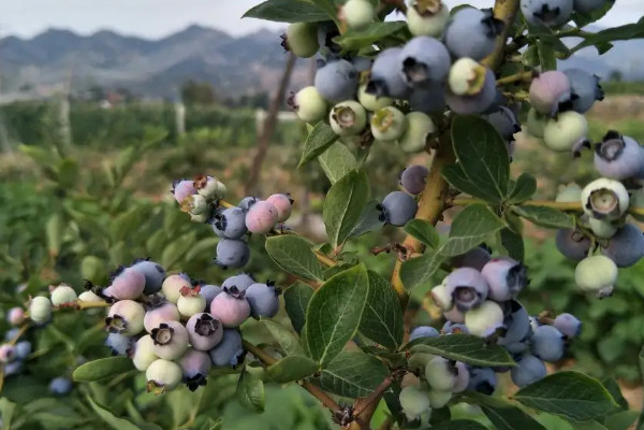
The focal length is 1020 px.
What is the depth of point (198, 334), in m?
0.31
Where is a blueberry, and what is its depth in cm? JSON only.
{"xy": [472, 33], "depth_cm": 27.3}
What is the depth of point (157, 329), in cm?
30.6
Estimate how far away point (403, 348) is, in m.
0.33
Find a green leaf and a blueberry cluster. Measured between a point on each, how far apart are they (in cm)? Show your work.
Green leaf: pixel (569, 397), depth ≈ 31.9 cm
Blueberry cluster: pixel (180, 320), depth ≈ 32.0 cm
Offset in the image plane ≈ 12.4 cm
Depth offset = 32.0 - 31.9 = 0.1 cm
Distance = √(offset in the image plane² + depth offset²) = √(12.4² + 0.1²) = 12.4 cm
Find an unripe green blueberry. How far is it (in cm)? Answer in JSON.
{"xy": [604, 199], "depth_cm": 28.2}
